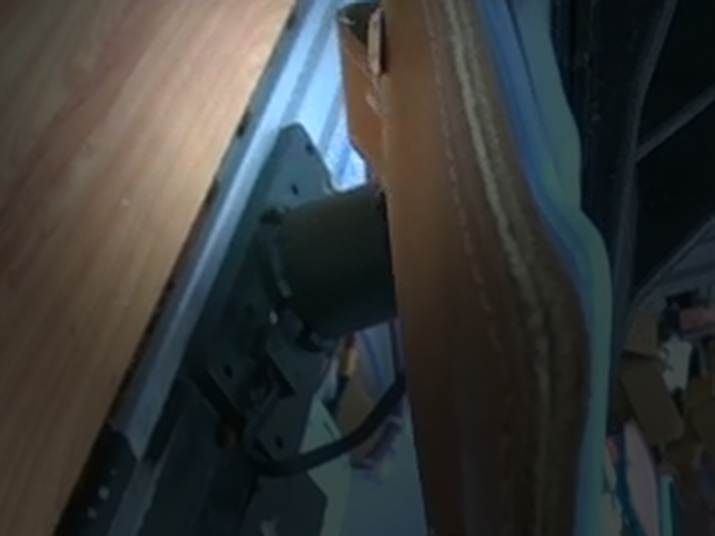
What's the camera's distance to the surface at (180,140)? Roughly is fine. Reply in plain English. Maybe 51 cm.
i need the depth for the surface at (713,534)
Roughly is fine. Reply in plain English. Roughly 406 cm from the viewpoint.
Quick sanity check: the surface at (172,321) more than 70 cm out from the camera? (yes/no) No.
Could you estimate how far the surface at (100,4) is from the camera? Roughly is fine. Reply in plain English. 49 cm or so.
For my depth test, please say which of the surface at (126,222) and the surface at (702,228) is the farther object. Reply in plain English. The surface at (126,222) is more distant.
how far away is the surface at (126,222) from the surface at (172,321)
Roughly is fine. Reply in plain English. Roughly 4 cm.
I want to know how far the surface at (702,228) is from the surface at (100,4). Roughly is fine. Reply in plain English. It comes to 33 cm.
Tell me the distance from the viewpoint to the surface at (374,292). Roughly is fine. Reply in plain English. The depth is 52 cm.
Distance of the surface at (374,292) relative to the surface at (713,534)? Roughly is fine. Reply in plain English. Best guess: 389 cm.
